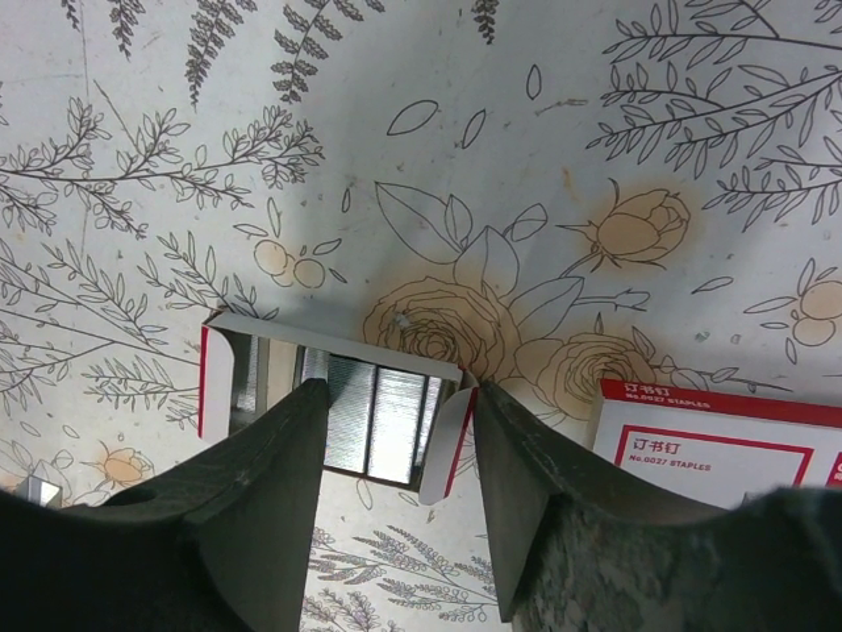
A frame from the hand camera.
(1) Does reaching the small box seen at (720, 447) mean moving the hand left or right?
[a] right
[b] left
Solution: a
